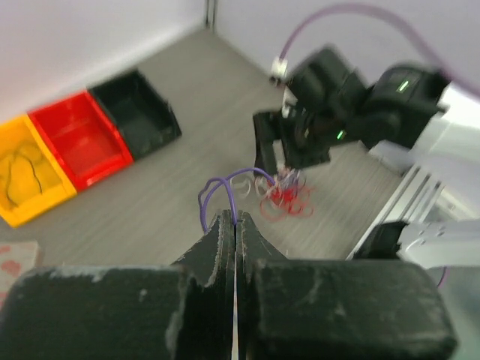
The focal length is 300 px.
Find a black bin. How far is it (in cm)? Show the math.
Location: (144, 118)
Edge pixels: (115, 77), (162, 147)
Apparent size = √((162 - 115)² + (147 - 77)²) = 84 px
True size ≈ 18.4 cm
Depth = focal length × true size / apparent size = 300 × 18.4 / 84 = 65.7 cm
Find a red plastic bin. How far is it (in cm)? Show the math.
Location: (87, 145)
Edge pixels: (59, 101), (106, 176)
Apparent size = √((106 - 59)² + (176 - 101)²) = 89 px
True size ≈ 18.2 cm
Depth = focal length × true size / apparent size = 300 × 18.2 / 89 = 61.3 cm
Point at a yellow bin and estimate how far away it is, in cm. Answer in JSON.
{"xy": [35, 185], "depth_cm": 58.0}
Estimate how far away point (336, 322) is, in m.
0.031
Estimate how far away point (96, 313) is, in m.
0.031
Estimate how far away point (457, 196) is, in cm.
71.9
